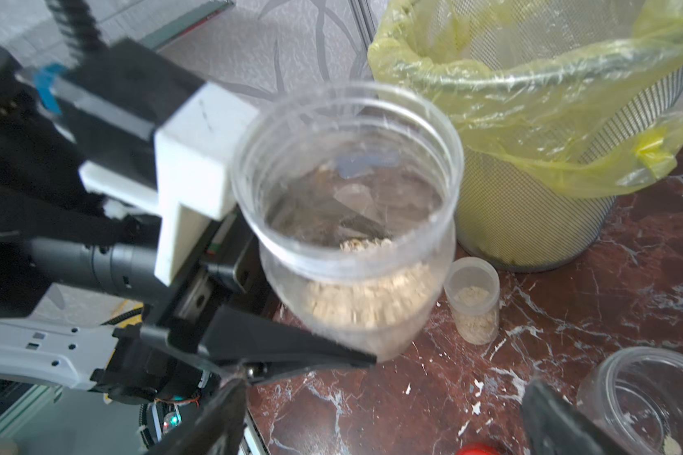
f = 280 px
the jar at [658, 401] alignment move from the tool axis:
Right: 0.27 m, down: 0.18 m.
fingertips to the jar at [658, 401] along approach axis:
0.12 m.
